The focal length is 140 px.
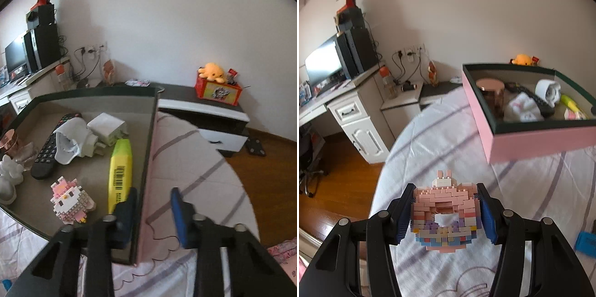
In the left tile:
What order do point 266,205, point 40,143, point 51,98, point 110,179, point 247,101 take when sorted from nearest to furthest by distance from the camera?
point 110,179 < point 40,143 < point 51,98 < point 266,205 < point 247,101

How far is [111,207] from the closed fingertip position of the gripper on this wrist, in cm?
4.6

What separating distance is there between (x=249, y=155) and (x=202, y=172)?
1.292m

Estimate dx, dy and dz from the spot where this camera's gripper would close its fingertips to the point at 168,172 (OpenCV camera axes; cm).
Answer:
(1.9, -1.4, 4.5)

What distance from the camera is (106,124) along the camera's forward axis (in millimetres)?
197

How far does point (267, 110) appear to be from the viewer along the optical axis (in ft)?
3.427

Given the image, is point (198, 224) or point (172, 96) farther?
point (172, 96)

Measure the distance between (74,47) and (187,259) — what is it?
4.612 feet

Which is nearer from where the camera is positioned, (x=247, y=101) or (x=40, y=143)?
(x=40, y=143)

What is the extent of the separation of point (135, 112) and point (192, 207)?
20.1cm

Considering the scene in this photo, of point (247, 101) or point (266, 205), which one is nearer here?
point (266, 205)

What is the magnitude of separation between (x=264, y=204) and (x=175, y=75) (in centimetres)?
128.0

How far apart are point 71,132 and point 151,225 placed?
14.0 centimetres

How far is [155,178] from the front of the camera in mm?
167

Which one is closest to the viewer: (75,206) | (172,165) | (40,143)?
(75,206)

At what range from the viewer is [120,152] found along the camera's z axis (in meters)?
0.170

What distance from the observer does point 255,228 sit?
117 millimetres

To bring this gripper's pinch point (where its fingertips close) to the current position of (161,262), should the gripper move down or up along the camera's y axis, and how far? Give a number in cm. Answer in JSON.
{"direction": "down", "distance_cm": 6.7}

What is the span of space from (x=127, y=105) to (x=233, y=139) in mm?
966

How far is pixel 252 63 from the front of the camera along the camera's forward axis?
0.773 metres

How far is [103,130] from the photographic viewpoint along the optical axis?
18.9 centimetres

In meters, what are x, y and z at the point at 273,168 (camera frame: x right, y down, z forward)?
(1.266, 0.182, 0.996)

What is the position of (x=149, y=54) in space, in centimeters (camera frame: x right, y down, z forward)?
(0.2, -72.6, 90.6)

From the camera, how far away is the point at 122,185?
145mm

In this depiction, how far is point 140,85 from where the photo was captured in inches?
39.29

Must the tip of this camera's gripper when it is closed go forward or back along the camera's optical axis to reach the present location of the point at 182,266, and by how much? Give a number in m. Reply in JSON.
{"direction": "back", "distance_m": 0.028}

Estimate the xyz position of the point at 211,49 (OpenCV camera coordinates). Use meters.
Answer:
(0.465, -0.762, 0.795)
